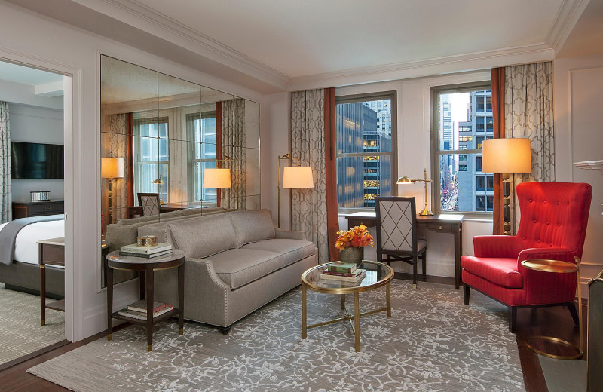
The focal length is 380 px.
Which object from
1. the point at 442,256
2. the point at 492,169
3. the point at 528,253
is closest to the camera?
the point at 528,253

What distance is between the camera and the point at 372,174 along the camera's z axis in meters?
5.39

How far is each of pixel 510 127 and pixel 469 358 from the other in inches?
114

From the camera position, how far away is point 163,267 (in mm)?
2879

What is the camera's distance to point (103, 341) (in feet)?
9.86

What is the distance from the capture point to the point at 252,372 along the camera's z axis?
8.07 feet

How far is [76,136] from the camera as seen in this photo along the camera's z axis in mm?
3020

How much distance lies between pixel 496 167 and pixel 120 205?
3.72m

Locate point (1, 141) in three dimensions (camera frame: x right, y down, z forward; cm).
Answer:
(-476, -87, 607)

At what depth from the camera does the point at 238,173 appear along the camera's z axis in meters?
4.96

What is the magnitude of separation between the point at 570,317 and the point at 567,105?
7.28ft

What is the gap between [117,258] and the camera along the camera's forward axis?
2.90 m

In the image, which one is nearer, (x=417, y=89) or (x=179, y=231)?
(x=179, y=231)

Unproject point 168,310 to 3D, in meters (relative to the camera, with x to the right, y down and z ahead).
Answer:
(-1.07, 0.92, 3.08)

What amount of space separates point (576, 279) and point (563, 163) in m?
1.40

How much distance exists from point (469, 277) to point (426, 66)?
2.59 m

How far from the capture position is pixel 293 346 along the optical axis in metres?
2.84

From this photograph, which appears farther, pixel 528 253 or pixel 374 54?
pixel 374 54

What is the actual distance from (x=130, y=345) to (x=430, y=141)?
13.2 feet

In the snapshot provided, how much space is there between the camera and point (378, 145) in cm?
534

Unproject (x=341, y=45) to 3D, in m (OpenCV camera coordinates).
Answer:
(0.42, -1.61, 4.10)

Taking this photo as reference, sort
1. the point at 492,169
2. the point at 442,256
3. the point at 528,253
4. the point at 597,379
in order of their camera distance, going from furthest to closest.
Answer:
1. the point at 442,256
2. the point at 492,169
3. the point at 528,253
4. the point at 597,379

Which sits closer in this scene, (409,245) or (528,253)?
(528,253)
